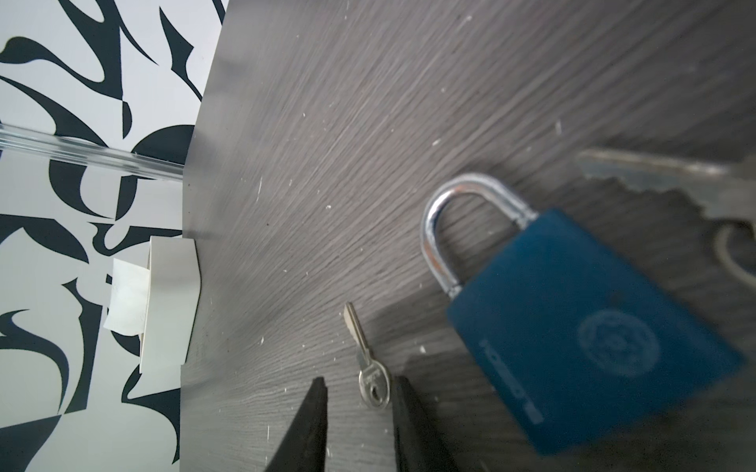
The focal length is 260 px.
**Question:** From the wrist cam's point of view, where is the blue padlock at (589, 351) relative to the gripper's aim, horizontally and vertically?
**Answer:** Before approaching the blue padlock at (589, 351), the arm must first move 4.3cm to the right and 4.8cm up.

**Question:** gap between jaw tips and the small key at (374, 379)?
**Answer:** The straight-line distance between the gripper tips and the small key at (374, 379) is 1.6cm.

